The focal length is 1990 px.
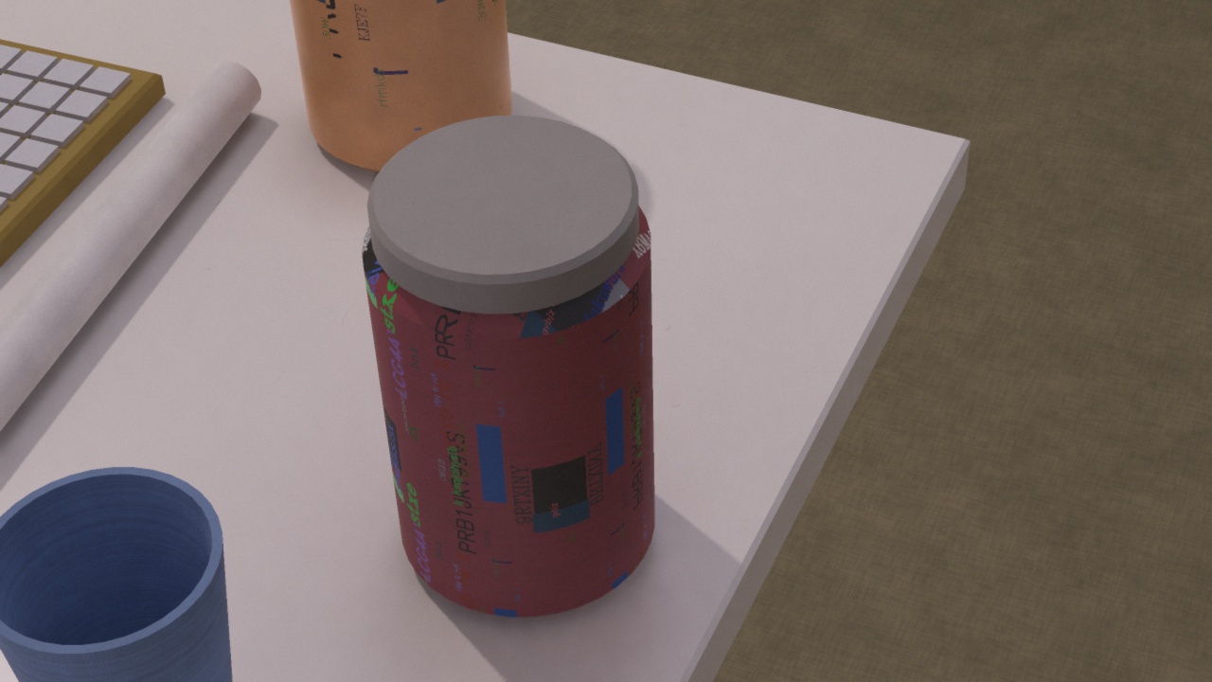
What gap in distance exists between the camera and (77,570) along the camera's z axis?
23.51 inches

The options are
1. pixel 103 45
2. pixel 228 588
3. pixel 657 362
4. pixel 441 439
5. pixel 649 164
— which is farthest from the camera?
pixel 103 45

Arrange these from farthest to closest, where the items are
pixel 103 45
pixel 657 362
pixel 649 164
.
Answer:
pixel 103 45, pixel 649 164, pixel 657 362

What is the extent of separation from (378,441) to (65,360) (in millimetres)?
134

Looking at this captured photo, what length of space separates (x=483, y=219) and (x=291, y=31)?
1.252 feet

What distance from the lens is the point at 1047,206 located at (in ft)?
6.164

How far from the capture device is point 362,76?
809 mm

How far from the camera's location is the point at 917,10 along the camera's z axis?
2.134 meters

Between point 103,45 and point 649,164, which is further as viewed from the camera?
point 103,45

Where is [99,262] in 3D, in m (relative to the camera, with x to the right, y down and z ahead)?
(-0.198, -0.030, 0.775)

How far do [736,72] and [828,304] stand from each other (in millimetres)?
1307

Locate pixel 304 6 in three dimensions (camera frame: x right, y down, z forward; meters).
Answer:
(-0.122, -0.135, 0.803)

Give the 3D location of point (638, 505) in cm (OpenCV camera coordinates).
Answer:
(1.1, 5.4, 65.4)

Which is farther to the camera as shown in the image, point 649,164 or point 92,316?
point 649,164

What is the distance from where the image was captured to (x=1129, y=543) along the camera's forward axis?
1.563 m

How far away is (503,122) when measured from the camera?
619 mm

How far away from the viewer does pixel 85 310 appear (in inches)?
30.14

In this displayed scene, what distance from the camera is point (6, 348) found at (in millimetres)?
734

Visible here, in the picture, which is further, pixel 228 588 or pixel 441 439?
pixel 228 588

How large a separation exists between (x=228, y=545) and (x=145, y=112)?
0.872 feet

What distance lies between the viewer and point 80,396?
75.0 centimetres

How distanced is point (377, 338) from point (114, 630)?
12.3cm

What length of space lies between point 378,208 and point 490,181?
35 mm
